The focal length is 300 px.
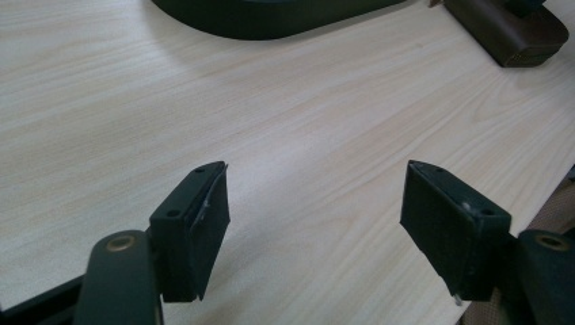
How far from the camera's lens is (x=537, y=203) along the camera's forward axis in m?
0.196

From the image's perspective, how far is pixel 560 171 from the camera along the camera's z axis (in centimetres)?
21.9

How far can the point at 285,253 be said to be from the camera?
0.142 meters

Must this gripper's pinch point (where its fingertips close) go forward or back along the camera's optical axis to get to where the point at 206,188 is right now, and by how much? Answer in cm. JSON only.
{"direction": "back", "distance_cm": 3.4}

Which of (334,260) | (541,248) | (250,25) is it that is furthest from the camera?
(250,25)

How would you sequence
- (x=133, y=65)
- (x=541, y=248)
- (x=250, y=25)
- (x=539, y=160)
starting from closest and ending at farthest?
(x=541, y=248), (x=133, y=65), (x=250, y=25), (x=539, y=160)

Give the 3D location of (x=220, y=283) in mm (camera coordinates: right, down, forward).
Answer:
(-30, 53, 129)

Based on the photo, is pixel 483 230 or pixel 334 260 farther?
pixel 334 260

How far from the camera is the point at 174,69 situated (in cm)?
17.9

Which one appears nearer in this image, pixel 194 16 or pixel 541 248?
pixel 541 248

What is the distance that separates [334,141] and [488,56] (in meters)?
0.207

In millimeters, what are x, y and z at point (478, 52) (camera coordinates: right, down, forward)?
(179, -104, 275)

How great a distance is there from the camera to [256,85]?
18.9 centimetres

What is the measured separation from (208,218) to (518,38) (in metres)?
0.312

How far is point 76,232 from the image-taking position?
0.125 meters

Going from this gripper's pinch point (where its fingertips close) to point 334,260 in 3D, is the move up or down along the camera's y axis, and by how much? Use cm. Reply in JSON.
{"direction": "down", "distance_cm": 4.1}

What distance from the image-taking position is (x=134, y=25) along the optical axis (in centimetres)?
18.8

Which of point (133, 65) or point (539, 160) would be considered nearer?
point (133, 65)

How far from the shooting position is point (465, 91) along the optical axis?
23.9 cm

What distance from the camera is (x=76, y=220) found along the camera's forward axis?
0.417 ft

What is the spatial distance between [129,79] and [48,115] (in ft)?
0.144

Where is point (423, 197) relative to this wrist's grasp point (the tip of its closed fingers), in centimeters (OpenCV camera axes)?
(3.1, 0.3, -2.5)

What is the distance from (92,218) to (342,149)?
0.134m

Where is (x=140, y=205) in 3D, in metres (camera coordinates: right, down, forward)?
(-0.069, 0.020, 0.137)

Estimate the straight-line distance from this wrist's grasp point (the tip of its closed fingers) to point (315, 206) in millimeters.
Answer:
47

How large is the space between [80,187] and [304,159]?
11.2 cm

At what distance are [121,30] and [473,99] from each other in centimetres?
26.3
